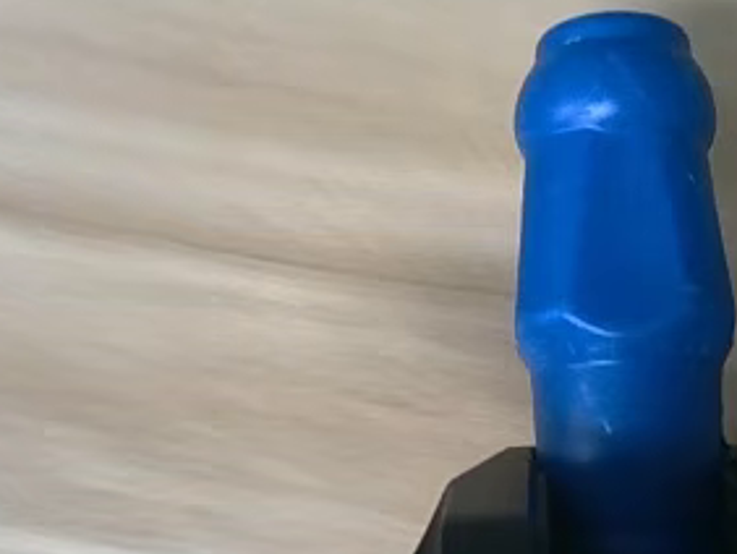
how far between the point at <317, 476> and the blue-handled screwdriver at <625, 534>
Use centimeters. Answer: About 5.5 centimeters.
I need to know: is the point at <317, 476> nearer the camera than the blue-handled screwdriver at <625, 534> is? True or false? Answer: False.
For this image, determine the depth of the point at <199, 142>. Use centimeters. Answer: About 14.5 centimeters.
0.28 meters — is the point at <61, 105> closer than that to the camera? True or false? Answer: True.
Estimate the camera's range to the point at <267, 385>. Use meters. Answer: About 0.134 meters.
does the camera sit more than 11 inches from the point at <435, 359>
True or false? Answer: False.
